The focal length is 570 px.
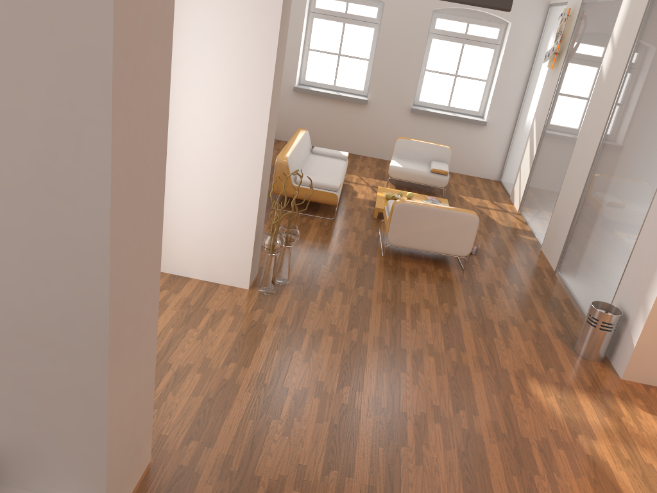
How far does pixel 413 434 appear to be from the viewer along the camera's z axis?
3.57 m

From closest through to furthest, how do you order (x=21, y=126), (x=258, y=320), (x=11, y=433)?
1. (x=21, y=126)
2. (x=11, y=433)
3. (x=258, y=320)

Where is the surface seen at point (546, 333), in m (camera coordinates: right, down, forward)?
(1.96, 0.78, 5.11)

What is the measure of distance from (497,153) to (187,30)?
716cm

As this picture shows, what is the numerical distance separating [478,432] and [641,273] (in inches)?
80.6

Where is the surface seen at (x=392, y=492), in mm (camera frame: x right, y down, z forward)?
(351, 1340, 3098)

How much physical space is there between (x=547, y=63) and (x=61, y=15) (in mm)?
8347

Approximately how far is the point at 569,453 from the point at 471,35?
7.95 metres

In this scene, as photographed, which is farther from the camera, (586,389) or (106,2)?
(586,389)

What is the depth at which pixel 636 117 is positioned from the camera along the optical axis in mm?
5271

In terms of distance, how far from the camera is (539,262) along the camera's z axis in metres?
6.78

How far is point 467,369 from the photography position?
14.3 ft

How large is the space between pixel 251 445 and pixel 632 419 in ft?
9.07

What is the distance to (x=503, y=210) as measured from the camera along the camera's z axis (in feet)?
28.1

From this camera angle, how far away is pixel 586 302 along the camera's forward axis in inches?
220

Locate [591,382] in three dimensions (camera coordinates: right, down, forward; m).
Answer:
(2.07, 1.07, 4.46)

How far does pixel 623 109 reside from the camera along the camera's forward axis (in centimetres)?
559

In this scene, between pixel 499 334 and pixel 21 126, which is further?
pixel 499 334

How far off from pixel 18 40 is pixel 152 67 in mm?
442

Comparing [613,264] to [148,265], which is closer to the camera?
[148,265]

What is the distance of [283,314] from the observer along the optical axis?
15.3 ft

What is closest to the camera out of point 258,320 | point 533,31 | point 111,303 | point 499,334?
point 111,303

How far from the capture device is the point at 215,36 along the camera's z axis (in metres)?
4.23
